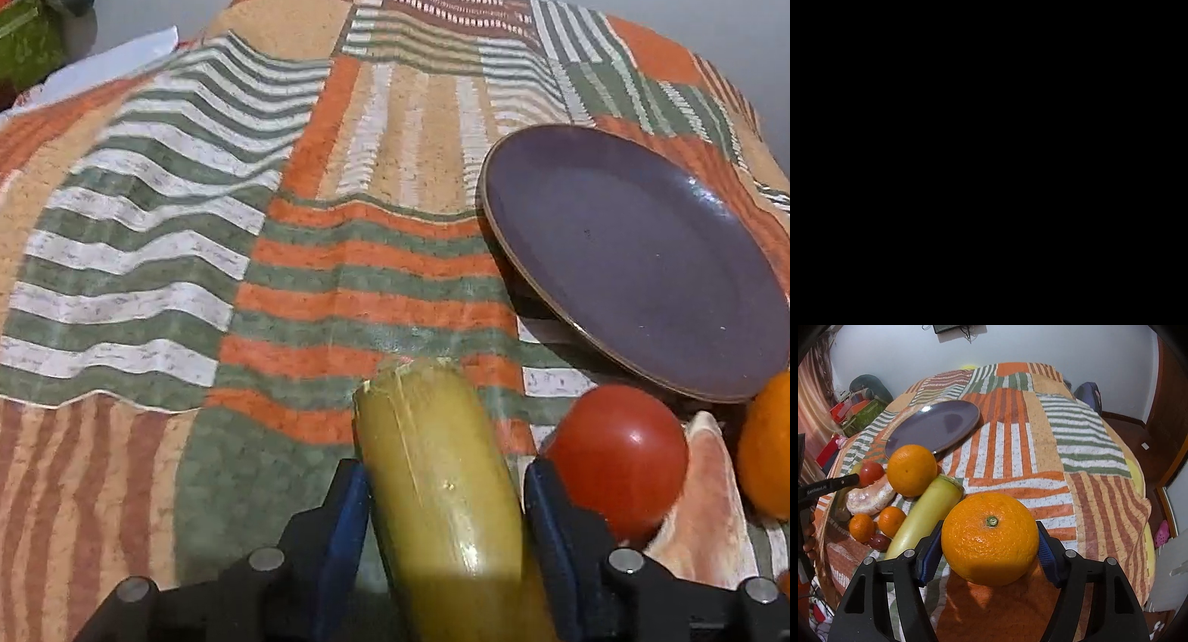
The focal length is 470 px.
the red tomato located at (617, 448) observed depth (millimeters) = 115
pixel (373, 61)/the empty purple plate located at (637, 259) closer to camera = empty purple plate located at (637, 259)
closer to viewer pixel (298, 275) vs pixel (234, 489) = pixel (234, 489)
pixel (714, 132) observed depth (millimeters) = 348
